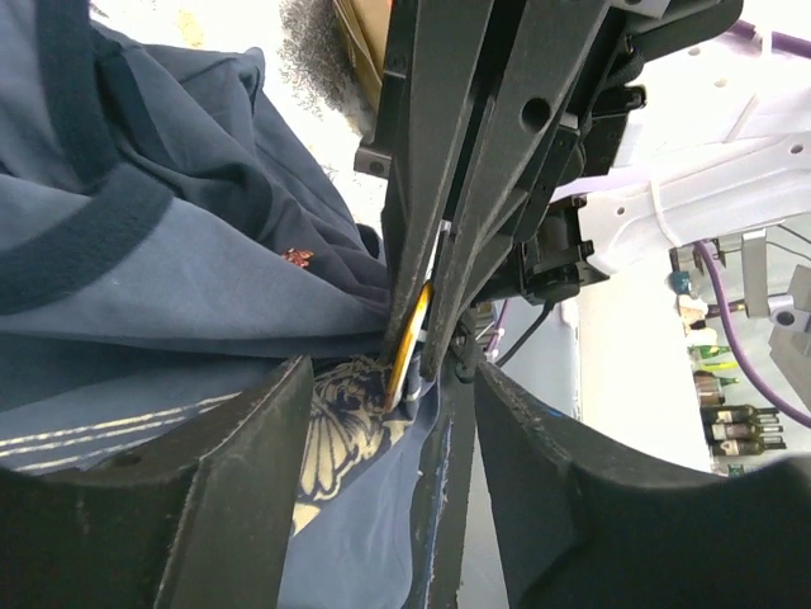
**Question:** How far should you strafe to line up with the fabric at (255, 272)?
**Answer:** Probably 4.4 centimeters to the left.

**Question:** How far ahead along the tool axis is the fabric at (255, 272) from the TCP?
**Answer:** Around 2.9 centimeters to go.

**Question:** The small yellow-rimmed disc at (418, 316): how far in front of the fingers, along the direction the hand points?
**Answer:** 0.7 centimeters from the fingertips.

